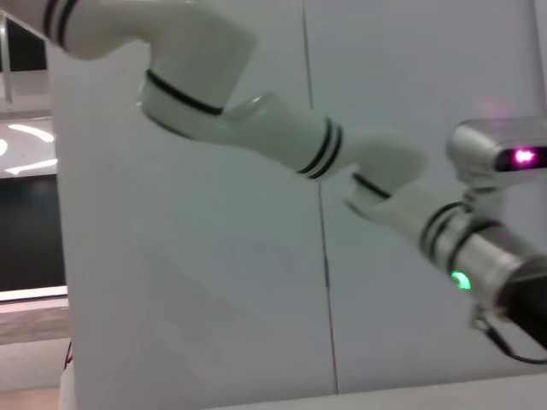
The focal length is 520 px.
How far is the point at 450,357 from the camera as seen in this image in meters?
0.78

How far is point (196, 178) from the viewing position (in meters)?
0.74

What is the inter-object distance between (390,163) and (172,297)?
1.266 feet

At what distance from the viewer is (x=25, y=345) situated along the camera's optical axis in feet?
9.78

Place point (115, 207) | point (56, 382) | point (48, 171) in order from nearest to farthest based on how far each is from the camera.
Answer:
point (115, 207) → point (56, 382) → point (48, 171)

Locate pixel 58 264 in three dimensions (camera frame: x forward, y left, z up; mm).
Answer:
(4082, 1724, -449)

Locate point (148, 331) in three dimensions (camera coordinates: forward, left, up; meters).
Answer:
(0.741, 0.186, -0.178)

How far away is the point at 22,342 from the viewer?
10.538ft

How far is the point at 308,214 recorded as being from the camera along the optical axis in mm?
759

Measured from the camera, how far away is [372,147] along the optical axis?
0.52 meters

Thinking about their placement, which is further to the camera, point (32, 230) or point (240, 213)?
point (32, 230)

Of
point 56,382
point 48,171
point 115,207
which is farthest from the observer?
point 48,171

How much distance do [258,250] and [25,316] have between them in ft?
11.75

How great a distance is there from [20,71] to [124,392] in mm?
3561

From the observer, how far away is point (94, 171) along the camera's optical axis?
2.403 feet

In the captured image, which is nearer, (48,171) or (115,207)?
(115,207)

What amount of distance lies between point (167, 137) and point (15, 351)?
268.3cm

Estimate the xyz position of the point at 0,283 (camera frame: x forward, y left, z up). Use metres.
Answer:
(4.021, 2.143, -0.587)

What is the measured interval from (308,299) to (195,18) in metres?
0.47

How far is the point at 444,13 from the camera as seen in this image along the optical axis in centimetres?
78.0

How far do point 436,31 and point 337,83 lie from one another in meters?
0.17

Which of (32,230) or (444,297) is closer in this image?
(444,297)

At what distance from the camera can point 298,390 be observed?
29.92 inches
